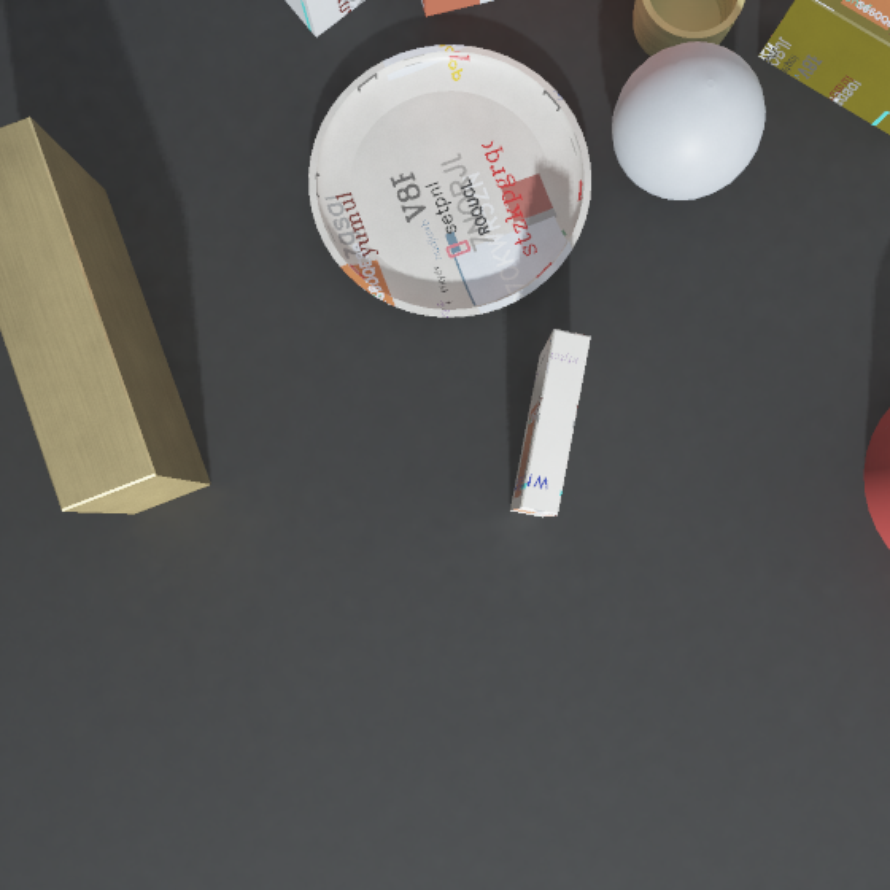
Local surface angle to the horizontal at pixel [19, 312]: 0 degrees
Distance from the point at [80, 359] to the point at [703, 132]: 27.1cm
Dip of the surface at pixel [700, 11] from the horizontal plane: 0 degrees
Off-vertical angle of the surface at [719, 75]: 80 degrees
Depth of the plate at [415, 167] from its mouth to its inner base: 0.9cm
